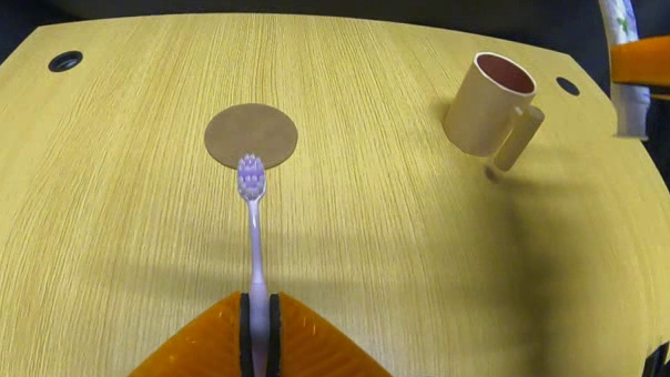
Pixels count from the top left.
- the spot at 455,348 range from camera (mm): 250
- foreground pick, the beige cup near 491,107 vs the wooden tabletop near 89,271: wooden tabletop
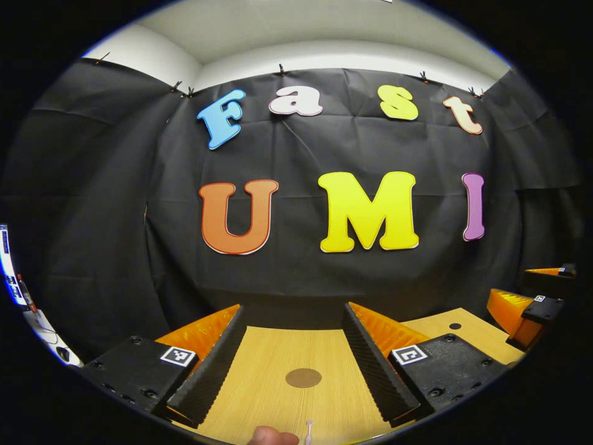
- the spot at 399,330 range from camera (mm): 91
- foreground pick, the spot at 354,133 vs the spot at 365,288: spot at 365,288
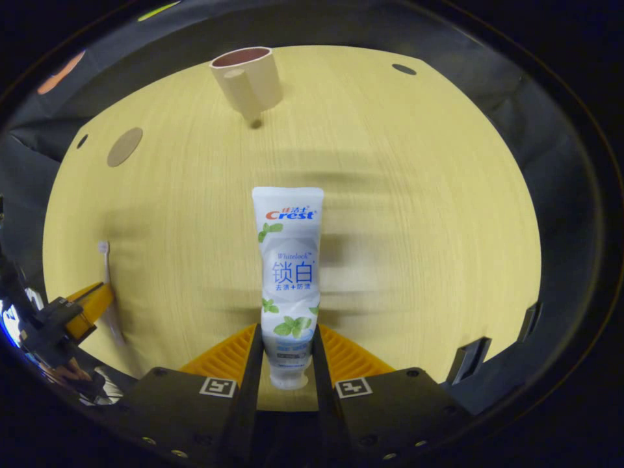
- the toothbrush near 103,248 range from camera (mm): 177
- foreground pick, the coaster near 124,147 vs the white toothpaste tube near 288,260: white toothpaste tube
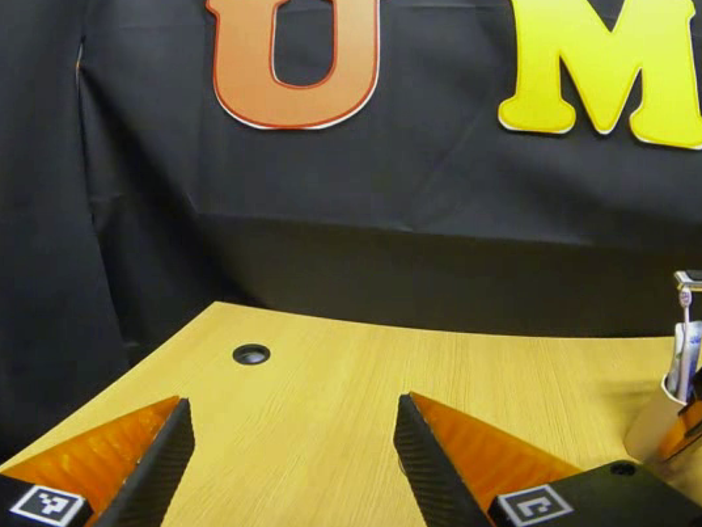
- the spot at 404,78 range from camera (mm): 543
